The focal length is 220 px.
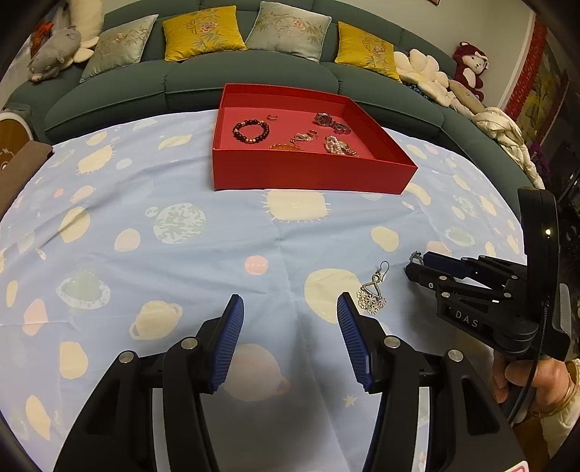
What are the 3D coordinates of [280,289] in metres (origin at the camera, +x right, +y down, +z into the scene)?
(-0.008, 0.035, 0.172)

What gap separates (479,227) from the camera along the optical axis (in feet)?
0.947

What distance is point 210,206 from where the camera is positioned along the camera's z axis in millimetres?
207

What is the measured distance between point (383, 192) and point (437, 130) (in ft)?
3.719

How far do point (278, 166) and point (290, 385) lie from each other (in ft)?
0.615

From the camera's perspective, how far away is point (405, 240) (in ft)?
0.749

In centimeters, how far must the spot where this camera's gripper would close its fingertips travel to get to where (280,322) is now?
3.4

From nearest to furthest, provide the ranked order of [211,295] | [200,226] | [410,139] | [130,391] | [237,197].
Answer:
[130,391]
[211,295]
[200,226]
[237,197]
[410,139]

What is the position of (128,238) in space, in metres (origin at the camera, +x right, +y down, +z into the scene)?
(-0.152, -0.005, 0.169)

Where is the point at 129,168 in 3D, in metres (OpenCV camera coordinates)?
(-0.205, -0.096, 0.220)

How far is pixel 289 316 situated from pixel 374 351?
97 mm

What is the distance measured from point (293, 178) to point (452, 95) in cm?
193.2

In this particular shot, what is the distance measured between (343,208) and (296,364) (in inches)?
6.42

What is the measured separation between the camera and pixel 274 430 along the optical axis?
0.109 metres

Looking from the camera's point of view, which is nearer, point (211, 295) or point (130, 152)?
point (211, 295)

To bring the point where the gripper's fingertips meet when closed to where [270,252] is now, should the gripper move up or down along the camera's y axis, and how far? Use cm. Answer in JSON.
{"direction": "up", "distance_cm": 2.8}

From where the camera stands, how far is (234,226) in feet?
0.651

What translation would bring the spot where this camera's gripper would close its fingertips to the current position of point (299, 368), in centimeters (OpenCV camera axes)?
(0.6, 5.1, 0.8)

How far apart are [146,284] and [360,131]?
38.6cm

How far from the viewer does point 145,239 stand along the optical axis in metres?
0.173

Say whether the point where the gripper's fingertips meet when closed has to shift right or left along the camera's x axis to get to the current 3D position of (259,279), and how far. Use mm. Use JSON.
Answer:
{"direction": "left", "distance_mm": 25}

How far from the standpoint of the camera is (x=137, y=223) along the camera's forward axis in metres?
0.180

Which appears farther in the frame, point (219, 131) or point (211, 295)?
point (219, 131)

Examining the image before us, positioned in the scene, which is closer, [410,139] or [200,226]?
[200,226]

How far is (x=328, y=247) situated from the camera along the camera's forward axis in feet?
0.666

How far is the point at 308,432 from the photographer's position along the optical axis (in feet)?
0.363

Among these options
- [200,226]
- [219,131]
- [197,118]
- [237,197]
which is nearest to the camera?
[200,226]
